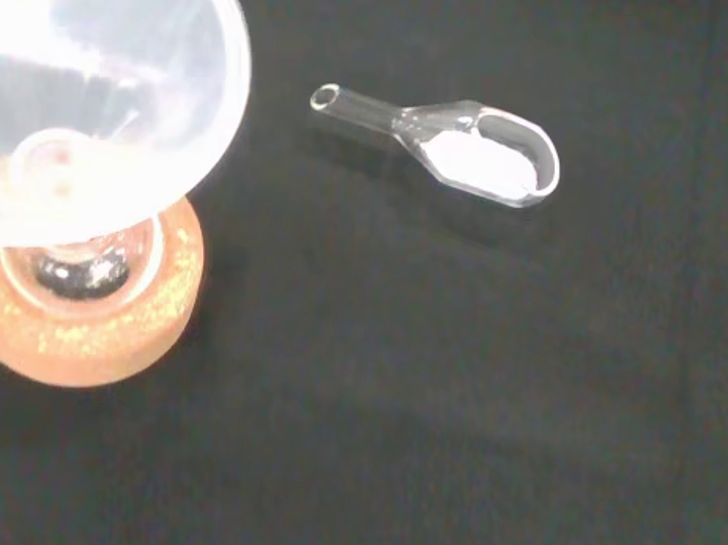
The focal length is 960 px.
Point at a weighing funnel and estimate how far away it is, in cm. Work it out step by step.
Pixel: (467, 150)
Edges: (312, 94), (558, 176)
Apparent size = sqrt((558 - 312)^2 + (176 - 94)^2) = 259 px
True size ≈ 10.9 cm
Distance from the camera = focal length * true size / apparent size = 960 * 10.9 / 259 = 40.4 cm
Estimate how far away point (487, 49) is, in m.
0.436
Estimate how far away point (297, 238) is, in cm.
37.6
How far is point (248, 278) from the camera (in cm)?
36.5
